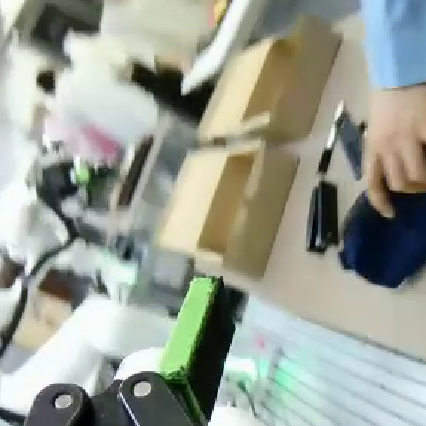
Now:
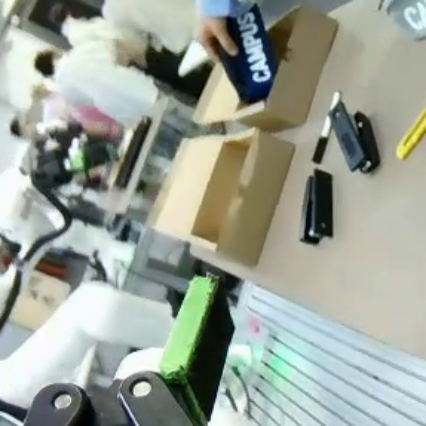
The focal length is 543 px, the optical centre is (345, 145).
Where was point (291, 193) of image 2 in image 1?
[296, 206]
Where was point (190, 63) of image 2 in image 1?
[192, 81]
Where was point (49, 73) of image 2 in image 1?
[51, 90]
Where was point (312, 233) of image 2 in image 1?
[318, 243]
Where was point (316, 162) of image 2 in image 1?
[321, 174]
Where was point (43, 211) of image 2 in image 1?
[48, 224]
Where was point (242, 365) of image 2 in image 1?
[248, 381]
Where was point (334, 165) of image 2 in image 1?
[339, 175]
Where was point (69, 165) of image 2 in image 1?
[74, 178]
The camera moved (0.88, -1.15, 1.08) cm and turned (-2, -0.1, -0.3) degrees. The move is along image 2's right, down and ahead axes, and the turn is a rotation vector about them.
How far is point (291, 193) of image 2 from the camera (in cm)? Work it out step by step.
Match in image 1: (296, 206)
Lens distortion: small
With the camera's turn undone = (296, 206) rotated by (2, 0.1, 0.3) degrees = (297, 187)
Disparity in x = 297 − 291 = 6 px, too small to triangulate
Depth by eye ≈ 97.2 cm
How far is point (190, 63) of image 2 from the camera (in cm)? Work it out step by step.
Match in image 1: (192, 81)
Lens distortion: too large to triangulate
Depth by eye ≈ 238.5 cm
